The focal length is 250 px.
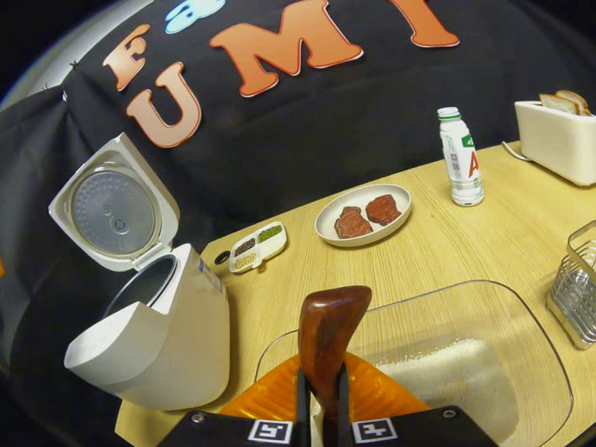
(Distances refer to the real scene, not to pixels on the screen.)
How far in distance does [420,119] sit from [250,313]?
668 mm

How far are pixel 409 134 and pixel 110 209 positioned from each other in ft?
2.370

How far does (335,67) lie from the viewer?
1.690 feet

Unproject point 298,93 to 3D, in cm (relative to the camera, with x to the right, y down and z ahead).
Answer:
(-0.8, -39.2, 57.7)

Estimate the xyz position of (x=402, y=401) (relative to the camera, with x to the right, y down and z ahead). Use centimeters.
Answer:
(4.2, 8.3, 7.0)

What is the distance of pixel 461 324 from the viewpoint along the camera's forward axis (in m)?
0.197

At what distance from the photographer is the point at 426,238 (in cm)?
35.2

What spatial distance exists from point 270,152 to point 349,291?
2.191ft

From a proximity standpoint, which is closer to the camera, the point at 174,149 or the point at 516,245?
the point at 516,245

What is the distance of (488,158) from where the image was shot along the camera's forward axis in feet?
1.516

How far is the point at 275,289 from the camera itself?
17.24 inches

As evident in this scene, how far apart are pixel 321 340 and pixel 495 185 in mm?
485

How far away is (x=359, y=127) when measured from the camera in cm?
61.1

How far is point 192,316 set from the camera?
0.887ft

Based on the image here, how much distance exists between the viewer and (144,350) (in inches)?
6.84

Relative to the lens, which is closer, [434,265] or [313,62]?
[434,265]

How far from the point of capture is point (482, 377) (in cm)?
13.2

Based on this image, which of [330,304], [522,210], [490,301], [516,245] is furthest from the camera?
[522,210]

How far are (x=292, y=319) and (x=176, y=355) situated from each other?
0.186 meters

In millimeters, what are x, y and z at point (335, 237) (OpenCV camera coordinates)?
(74, 32, 487)

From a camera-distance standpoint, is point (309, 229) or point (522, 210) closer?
point (522, 210)

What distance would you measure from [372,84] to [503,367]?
68.8 cm

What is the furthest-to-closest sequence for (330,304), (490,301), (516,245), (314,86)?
(314,86)
(516,245)
(490,301)
(330,304)
